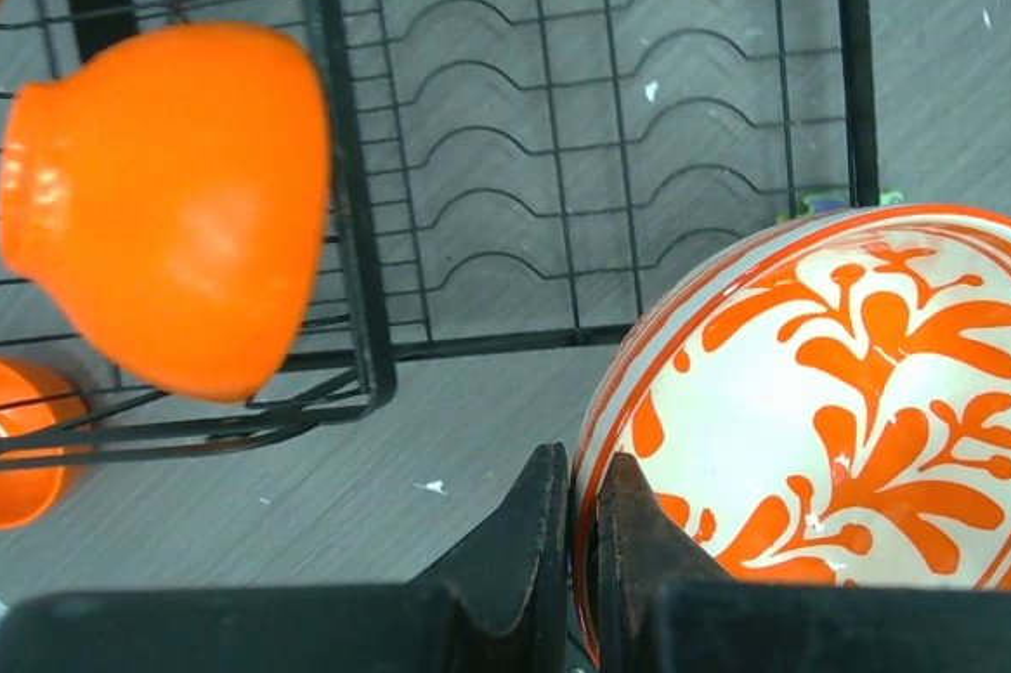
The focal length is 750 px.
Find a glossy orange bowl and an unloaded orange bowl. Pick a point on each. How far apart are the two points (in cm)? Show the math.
Glossy orange bowl: at (167, 163), depth ≈ 17.9 cm
Unloaded orange bowl: at (13, 398), depth ≈ 48.0 cm
Difference in the image plane ≈ 28.1 cm
Depth difference = 48.0 - 17.9 = 30.1 cm
Distance = sqrt(difference in the image plane^2 + depth difference^2) = sqrt(28.1^2 + 30.1^2) = 41.2 cm
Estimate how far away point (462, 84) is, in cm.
42.3
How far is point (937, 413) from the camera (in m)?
0.175
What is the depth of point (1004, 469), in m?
0.169
